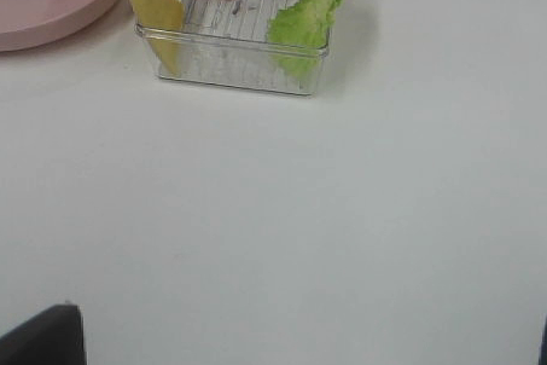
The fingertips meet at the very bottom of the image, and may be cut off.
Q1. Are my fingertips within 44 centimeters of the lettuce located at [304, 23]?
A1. Yes.

